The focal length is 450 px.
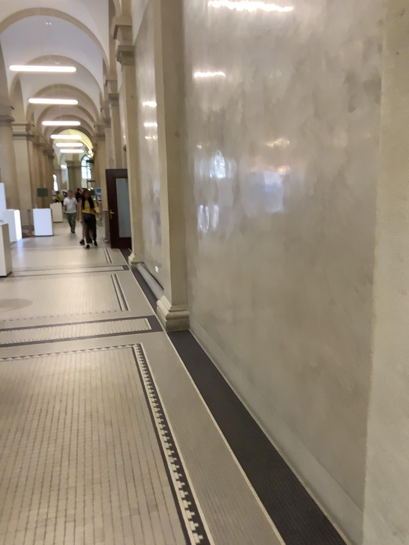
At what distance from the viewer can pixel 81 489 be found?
2404mm

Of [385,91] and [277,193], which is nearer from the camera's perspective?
[385,91]

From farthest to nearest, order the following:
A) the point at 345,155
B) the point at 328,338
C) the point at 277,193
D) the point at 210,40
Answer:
1. the point at 210,40
2. the point at 277,193
3. the point at 328,338
4. the point at 345,155

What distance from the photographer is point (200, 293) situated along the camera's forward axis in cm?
448

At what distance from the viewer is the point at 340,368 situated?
1982 millimetres

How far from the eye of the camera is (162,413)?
319cm

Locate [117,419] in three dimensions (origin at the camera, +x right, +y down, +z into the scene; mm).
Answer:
(-608, 1024, 3119)

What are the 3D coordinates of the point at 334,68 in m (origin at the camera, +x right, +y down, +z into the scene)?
(0.53, -0.84, 1.87)

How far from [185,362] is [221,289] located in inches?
34.1

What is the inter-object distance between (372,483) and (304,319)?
3.07 feet

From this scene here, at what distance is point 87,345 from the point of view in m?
4.65

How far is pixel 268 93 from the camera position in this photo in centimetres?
253

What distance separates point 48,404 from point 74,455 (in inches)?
29.9

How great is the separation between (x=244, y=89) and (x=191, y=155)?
66.0 inches

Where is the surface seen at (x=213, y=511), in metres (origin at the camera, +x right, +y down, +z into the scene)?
(0.04, 1.18, 2.21)

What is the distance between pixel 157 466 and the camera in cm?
258

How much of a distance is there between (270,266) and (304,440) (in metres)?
0.98

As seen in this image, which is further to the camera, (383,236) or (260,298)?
(260,298)

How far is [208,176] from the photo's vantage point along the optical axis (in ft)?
12.6

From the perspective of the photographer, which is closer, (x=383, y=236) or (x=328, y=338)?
(x=383, y=236)

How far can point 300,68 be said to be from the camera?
2.15 metres

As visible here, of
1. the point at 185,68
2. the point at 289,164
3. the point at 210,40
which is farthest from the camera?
the point at 185,68

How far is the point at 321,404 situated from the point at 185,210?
3.13 meters
